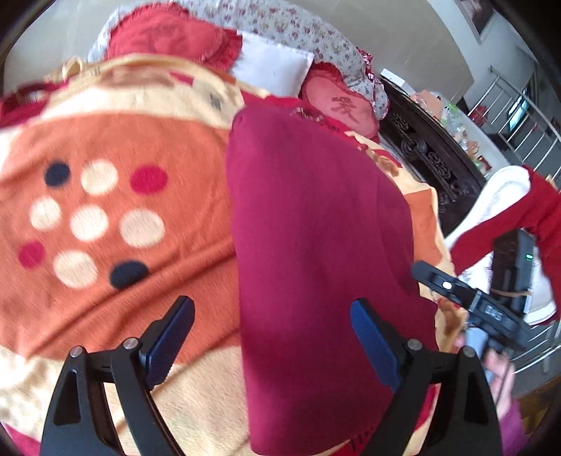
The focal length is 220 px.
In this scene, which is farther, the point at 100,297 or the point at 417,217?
the point at 417,217

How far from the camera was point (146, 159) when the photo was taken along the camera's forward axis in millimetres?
155

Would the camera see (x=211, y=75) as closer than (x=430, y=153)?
Yes

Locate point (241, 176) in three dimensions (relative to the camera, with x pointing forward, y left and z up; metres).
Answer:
(0.158, 0.023, 0.049)

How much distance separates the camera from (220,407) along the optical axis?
115 mm

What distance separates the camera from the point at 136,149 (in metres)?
0.152

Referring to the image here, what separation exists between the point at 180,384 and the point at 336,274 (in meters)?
0.136

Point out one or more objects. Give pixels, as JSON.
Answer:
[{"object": "dark red garment", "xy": [316, 246]}]

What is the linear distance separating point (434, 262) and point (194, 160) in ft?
1.479

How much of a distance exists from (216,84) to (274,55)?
1.308 feet

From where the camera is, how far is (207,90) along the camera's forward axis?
25.1 centimetres

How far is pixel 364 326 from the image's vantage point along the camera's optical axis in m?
0.093

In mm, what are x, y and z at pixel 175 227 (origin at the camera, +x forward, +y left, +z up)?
(159, 76, 10)

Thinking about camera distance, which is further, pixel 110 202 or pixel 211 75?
pixel 211 75

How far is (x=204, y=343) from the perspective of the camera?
136mm

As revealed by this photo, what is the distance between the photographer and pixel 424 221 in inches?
18.82

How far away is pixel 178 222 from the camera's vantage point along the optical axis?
16.1 cm

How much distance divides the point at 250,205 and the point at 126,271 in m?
0.106
